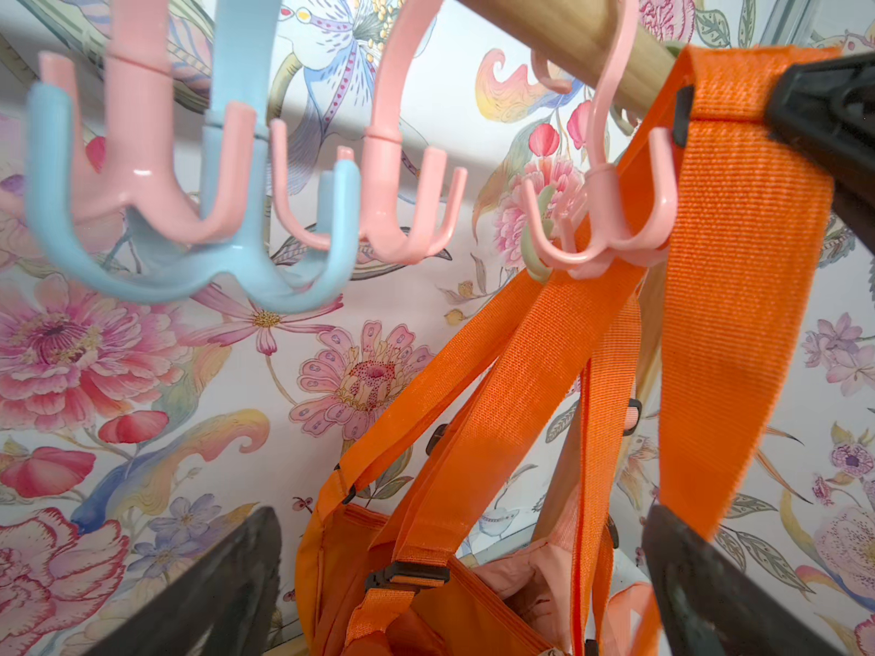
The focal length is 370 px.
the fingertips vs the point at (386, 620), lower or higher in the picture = higher
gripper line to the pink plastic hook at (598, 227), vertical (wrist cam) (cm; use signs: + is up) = 5.4
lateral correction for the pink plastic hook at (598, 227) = right
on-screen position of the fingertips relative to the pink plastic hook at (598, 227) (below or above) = below
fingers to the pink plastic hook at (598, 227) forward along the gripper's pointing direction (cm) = 7.8
